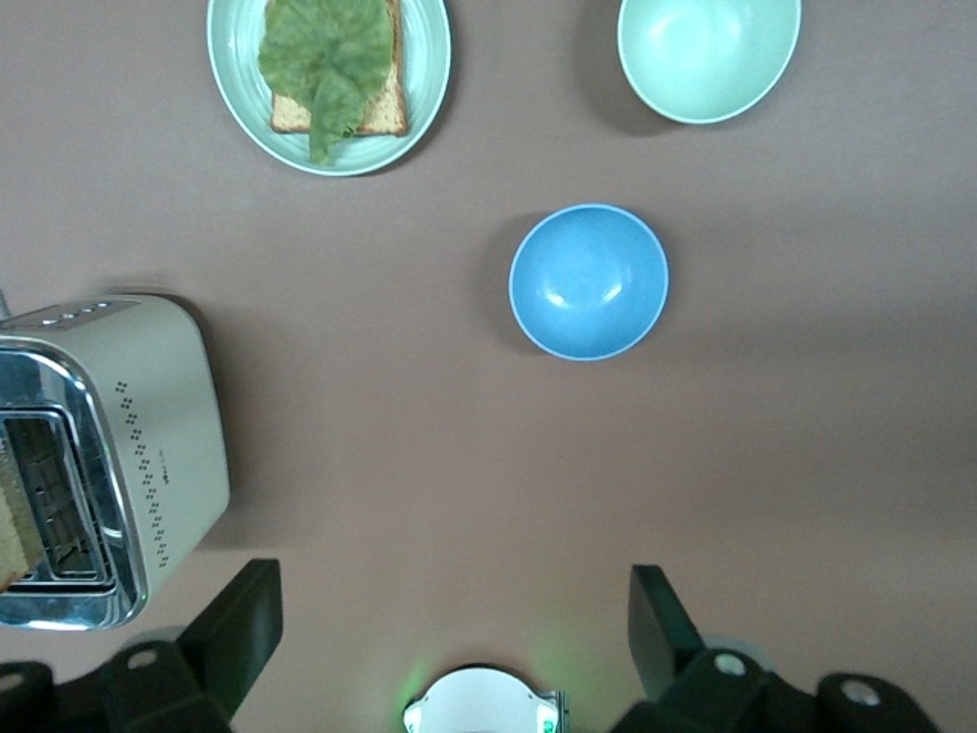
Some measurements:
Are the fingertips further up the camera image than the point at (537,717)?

Yes

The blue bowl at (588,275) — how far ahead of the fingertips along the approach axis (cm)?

39.2 cm

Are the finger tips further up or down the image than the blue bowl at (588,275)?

Down

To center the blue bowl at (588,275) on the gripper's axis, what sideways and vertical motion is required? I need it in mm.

Right: 97 mm, up: 118 mm

